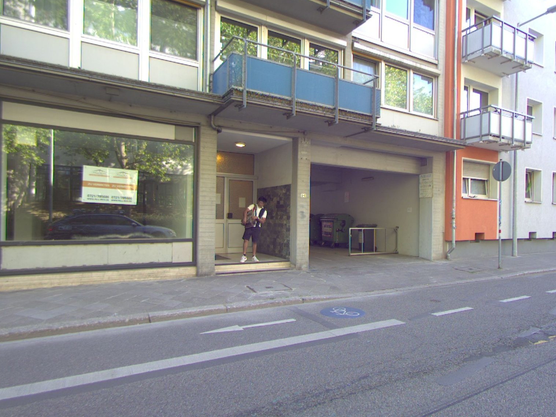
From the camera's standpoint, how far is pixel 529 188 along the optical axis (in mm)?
14997

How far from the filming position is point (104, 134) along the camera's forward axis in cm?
761

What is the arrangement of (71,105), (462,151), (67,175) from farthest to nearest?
(67,175), (462,151), (71,105)

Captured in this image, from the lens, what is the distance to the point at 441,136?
35.2 feet

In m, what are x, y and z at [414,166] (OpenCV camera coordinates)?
(4.76, -1.42, 12.31)

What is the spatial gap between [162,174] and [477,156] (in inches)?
435

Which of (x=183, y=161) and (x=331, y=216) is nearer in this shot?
(x=183, y=161)

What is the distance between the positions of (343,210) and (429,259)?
533cm

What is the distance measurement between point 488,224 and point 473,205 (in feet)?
3.83

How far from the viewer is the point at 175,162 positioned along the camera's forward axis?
977 cm

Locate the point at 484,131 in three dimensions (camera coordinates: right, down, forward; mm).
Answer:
(6668, -2393, 11308)

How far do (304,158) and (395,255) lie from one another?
4.72 meters

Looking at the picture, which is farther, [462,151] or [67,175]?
[67,175]

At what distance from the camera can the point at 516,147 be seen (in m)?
14.0

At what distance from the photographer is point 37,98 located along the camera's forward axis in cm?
701

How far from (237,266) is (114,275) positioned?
274 centimetres

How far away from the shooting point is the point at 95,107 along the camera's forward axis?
7474mm

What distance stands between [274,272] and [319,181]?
9.53m

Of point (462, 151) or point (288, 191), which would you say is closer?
point (288, 191)

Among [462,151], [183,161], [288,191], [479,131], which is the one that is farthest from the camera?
[462,151]

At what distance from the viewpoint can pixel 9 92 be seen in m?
6.74

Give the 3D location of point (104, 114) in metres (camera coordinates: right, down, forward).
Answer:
(-3.50, -1.83, 7.49)

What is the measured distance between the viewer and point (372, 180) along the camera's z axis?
14.6 m
